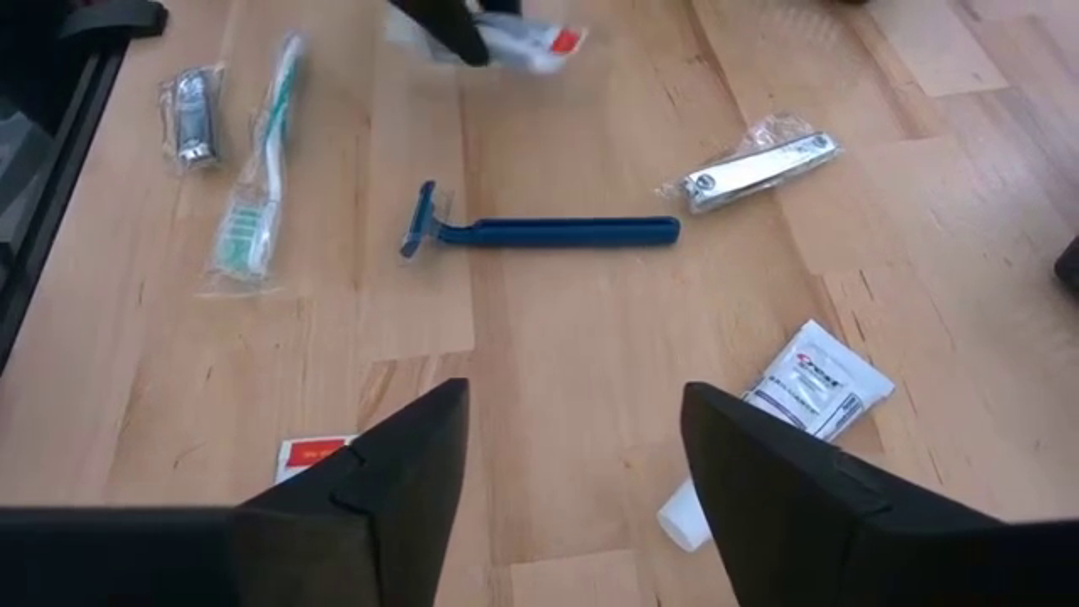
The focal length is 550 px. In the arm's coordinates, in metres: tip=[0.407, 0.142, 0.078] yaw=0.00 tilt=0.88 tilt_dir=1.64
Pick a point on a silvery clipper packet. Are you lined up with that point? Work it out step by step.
Silvery clipper packet: pixel (761, 166)
Where the gripper would land if lowered straight down: (585, 491)
Offset right in the image ~ 0.082 m
Offset up in the image ~ 0.133 m
Image right, in the arm's axes = (cos(yaw), sin(yaw)) = (cos(0.00), sin(0.00)) = (1.000, 0.000)
Image up, in the arm's axes = (-sin(yaw), cos(yaw)) = (0.000, 1.000)
Move = offset right * image right + offset up * image up = 0.082 * (1.000, 0.000) + 0.133 * (0.000, 1.000) = (0.082, 0.133) m
Goal = tip + move = (0.407, 0.142) + (0.082, 0.133) = (0.489, 0.275) m
Length of the move = sqrt(0.082**2 + 0.133**2) = 0.156 m
Lined up (within 0.02 m)? 0.156 >= 0.02, so no
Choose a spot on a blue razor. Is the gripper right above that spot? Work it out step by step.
Blue razor: pixel (540, 231)
Where the gripper would land if lowered straight down: (585, 491)
Offset right in the image ~ -0.015 m
Offset up in the image ~ 0.103 m
Image right, in the arm's axes = (cos(yaw), sin(yaw)) = (cos(0.00), sin(0.00)) = (1.000, 0.000)
Image up, in the arm's axes = (-sin(yaw), cos(yaw)) = (0.000, 1.000)
Move = offset right * image right + offset up * image up = -0.015 * (1.000, 0.000) + 0.103 * (0.000, 1.000) = (-0.015, 0.103) m
Goal = tip + move = (0.407, 0.142) + (-0.015, 0.103) = (0.392, 0.245) m
Length of the move = sqrt((-0.015)**2 + 0.103**2) = 0.104 m
Lined up (within 0.02 m)? 0.104 >= 0.02, so no
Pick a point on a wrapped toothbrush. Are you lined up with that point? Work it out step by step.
Wrapped toothbrush: pixel (262, 186)
Where the gripper would land if lowered straight down: (585, 491)
Offset right in the image ~ -0.148 m
Offset up in the image ~ 0.140 m
Image right, in the arm's axes = (cos(yaw), sin(yaw)) = (cos(0.00), sin(0.00)) = (1.000, 0.000)
Image up, in the arm's axes = (-sin(yaw), cos(yaw)) = (0.000, 1.000)
Move = offset right * image right + offset up * image up = -0.148 * (1.000, 0.000) + 0.140 * (0.000, 1.000) = (-0.148, 0.140) m
Goal = tip + move = (0.407, 0.142) + (-0.148, 0.140) = (0.259, 0.282) m
Length of the move = sqrt((-0.148)**2 + 0.140**2) = 0.204 m
Lined up (within 0.02 m)? 0.204 >= 0.02, so no
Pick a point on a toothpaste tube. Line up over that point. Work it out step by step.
Toothpaste tube: pixel (816, 386)
Where the gripper would land if lowered straight down: (585, 491)
Offset right in the image ~ 0.081 m
Offset up in the image ~ 0.031 m
Image right, in the arm's axes = (cos(yaw), sin(yaw)) = (cos(0.00), sin(0.00)) = (1.000, 0.000)
Image up, in the arm's axes = (-sin(yaw), cos(yaw)) = (0.000, 1.000)
Move = offset right * image right + offset up * image up = 0.081 * (1.000, 0.000) + 0.031 * (0.000, 1.000) = (0.081, 0.031) m
Goal = tip + move = (0.407, 0.142) + (0.081, 0.031) = (0.488, 0.173) m
Length of the move = sqrt(0.081**2 + 0.031**2) = 0.087 m
Lined up before moving (within 0.02 m)? 0.087 >= 0.02, so no
